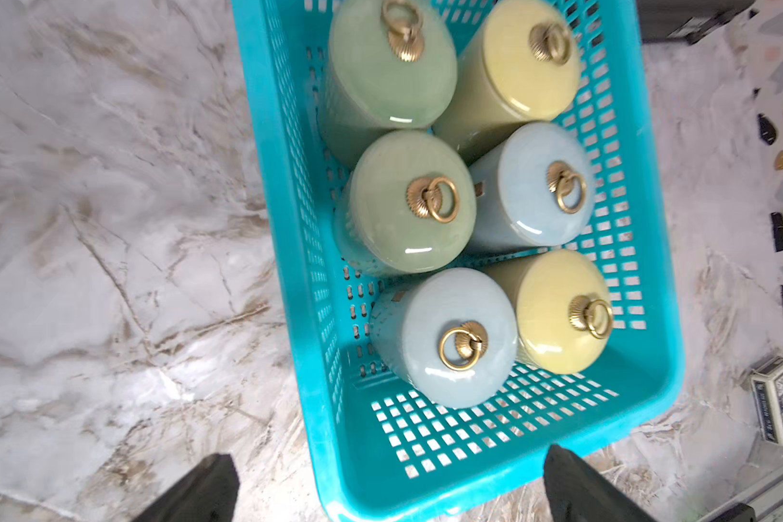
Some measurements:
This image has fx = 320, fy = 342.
Input: With respect to the TCP, which is closer, the teal basket near (410, 459) or the green canister near (391, 67)? Reply in plain English.
Output: The teal basket, it's closer.
